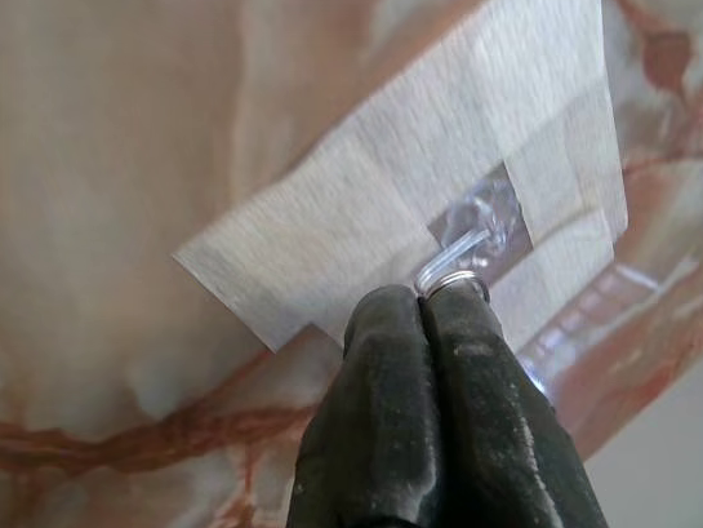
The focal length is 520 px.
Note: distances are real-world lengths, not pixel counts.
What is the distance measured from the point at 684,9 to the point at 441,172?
7.4 cm

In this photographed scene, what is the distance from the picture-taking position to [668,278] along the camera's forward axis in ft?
0.657

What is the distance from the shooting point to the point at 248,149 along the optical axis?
3.51 inches

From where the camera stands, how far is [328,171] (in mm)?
98

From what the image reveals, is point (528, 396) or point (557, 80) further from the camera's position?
point (557, 80)

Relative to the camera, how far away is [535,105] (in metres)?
0.113

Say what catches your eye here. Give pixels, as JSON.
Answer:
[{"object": "clear hook", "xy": [468, 245]}]

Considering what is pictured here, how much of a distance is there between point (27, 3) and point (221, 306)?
0.056 metres

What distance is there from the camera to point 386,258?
4.53 inches

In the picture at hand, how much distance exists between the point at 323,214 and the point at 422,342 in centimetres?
3.3

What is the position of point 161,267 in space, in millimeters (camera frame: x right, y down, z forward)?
(-33, 1, 91)

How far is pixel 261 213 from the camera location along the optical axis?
0.317ft

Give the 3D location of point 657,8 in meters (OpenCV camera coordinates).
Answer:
(0.070, -0.058, 0.117)

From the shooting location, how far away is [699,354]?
0.838 ft

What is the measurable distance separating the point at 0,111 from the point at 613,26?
117 millimetres

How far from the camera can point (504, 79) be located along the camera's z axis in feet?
0.347

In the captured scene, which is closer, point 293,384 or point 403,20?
point 403,20

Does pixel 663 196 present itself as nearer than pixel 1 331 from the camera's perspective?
No
